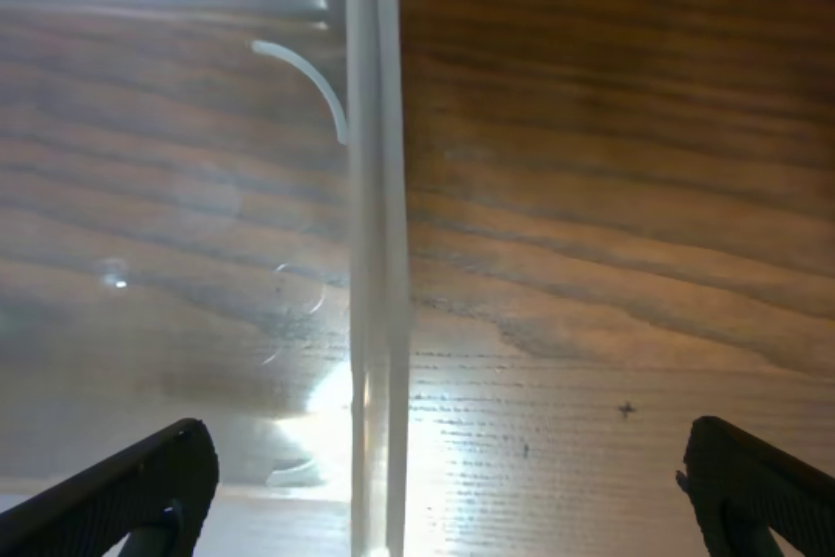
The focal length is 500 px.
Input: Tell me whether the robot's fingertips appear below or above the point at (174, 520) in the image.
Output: above
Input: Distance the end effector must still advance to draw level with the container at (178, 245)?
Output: 8.0 cm
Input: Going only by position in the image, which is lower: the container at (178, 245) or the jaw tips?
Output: the jaw tips
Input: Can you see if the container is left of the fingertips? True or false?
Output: true
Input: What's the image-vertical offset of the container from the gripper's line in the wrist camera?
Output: up: 1.3 cm
